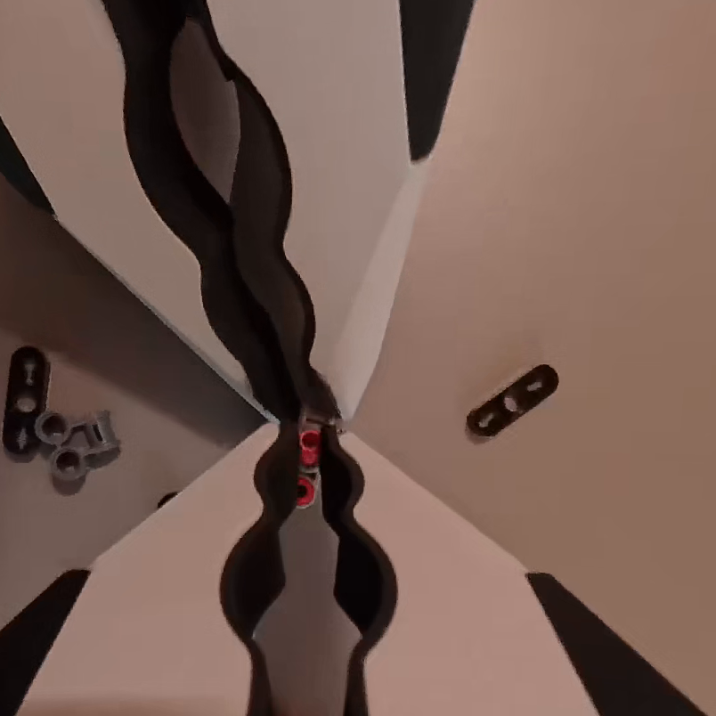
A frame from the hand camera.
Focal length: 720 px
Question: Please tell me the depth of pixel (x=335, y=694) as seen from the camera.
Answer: around 16.0cm

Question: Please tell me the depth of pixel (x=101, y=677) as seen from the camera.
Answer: around 7.1cm

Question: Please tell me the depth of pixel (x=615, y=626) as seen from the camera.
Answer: around 17.4cm

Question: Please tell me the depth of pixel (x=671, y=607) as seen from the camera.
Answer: around 17.7cm

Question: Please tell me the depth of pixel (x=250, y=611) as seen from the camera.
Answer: around 9.4cm

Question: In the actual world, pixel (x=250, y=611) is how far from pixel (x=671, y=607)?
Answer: around 12.9cm

